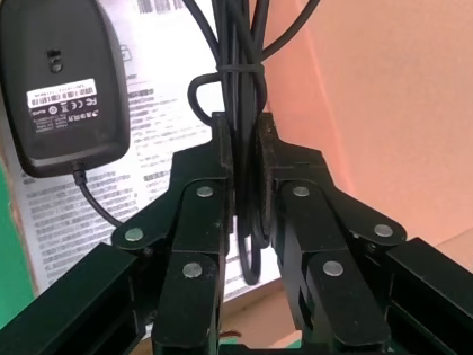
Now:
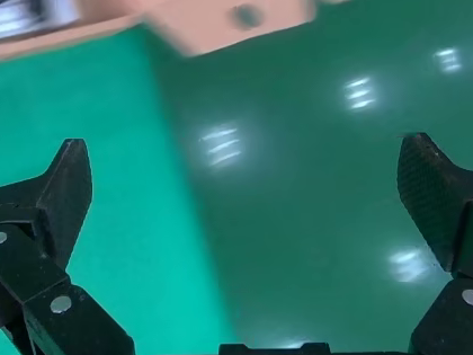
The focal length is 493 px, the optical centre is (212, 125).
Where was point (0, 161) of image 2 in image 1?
out of view
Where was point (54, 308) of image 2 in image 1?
on the gripper
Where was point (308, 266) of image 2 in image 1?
out of view
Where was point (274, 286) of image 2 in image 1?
out of view
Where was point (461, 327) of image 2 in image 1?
on the gripper
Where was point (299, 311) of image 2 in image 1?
out of view
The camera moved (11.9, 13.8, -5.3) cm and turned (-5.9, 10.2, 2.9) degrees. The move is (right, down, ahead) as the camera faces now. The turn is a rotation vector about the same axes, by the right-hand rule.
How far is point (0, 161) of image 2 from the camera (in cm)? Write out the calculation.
Same point in image 1: out of view, so can't triangulate
Depth ≈ 36.1 cm
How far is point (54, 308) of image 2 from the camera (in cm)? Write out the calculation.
Same point in image 1: it moves with the camera, so can't triangulate
Depth ≈ 8.1 cm
